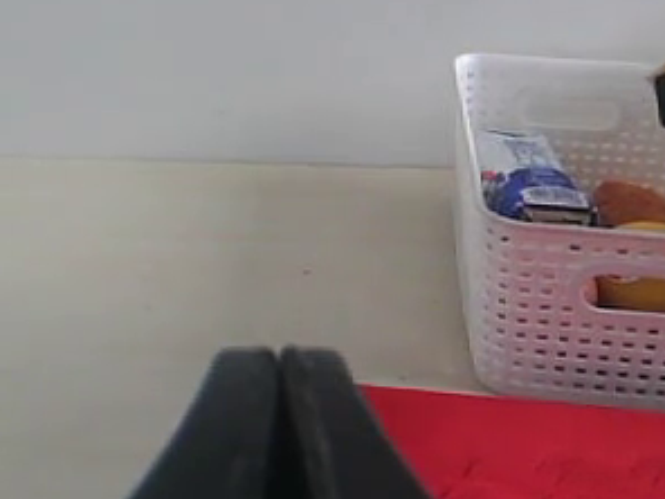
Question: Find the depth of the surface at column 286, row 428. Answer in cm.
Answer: Approx. 9.9 cm.

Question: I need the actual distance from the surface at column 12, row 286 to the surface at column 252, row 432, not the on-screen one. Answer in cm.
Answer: Approx. 48.9 cm.

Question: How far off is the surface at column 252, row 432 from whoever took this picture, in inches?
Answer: Approx. 3.8 in.

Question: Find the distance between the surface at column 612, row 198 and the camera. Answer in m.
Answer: Approx. 0.610 m.

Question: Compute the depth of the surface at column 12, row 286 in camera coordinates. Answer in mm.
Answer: Approx. 561 mm.

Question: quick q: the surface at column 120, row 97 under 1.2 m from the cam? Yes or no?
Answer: Yes.

